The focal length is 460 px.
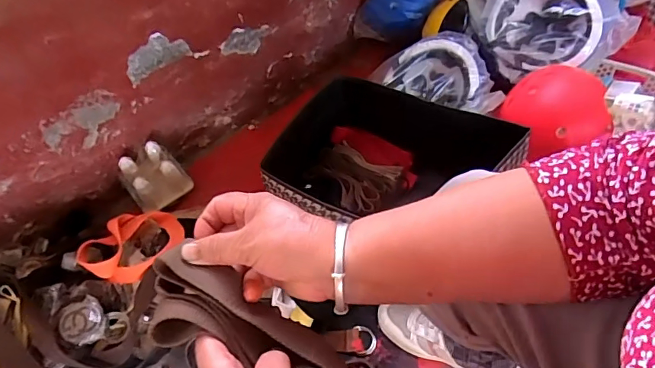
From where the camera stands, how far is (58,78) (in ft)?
2.723

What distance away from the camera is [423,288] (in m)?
0.320

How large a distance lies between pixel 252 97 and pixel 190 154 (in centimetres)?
20.8

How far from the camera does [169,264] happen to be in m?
0.328

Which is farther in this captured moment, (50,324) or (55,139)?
(55,139)

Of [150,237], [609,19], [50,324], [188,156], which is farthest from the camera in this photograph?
[188,156]

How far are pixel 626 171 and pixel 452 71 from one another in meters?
0.763

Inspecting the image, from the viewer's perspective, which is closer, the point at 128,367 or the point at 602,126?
the point at 128,367

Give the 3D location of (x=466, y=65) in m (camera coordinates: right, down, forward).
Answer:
(0.304, -0.259, 0.999)

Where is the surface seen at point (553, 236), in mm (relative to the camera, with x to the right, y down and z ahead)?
(151, 35, 306)

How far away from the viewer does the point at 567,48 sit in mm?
1003

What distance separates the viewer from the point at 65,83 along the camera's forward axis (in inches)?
33.21

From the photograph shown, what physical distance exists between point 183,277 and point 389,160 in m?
0.730

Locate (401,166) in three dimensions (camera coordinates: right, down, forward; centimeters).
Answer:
(16.2, -3.8, 99.8)

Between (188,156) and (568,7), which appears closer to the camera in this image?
(568,7)

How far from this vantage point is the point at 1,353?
682mm

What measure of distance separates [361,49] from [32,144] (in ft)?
2.671

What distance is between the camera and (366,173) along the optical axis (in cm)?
99.0

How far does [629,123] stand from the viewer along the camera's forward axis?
0.933m

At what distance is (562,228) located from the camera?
30.5cm

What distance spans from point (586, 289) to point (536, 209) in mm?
72

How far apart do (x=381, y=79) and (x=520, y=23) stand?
1.126ft

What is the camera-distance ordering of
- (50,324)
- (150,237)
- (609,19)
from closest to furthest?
(50,324)
(150,237)
(609,19)
